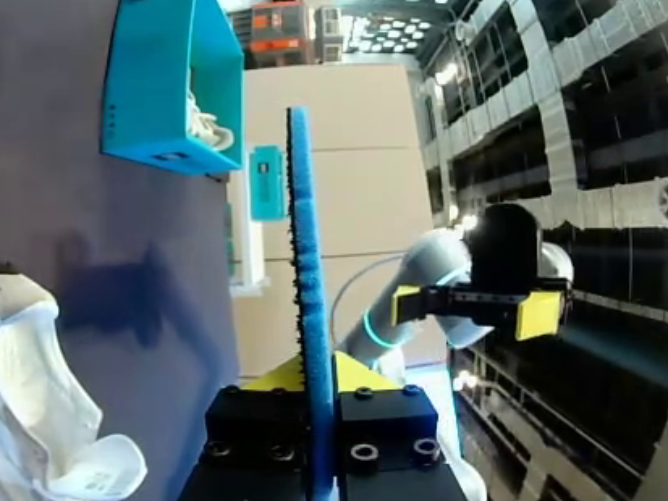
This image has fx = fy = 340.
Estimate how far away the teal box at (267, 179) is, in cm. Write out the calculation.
Physical span ≈ 40.6 cm
Endpoints: (267, 146), (267, 220)
Span in pixels = 220 - 146 = 74 px
Distance from the camera = focal length * physical span / span in pixels = 340 * 40.6 / 74 = 186.5 cm
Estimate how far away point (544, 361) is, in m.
4.47
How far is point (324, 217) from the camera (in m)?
2.41
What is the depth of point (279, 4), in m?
3.69
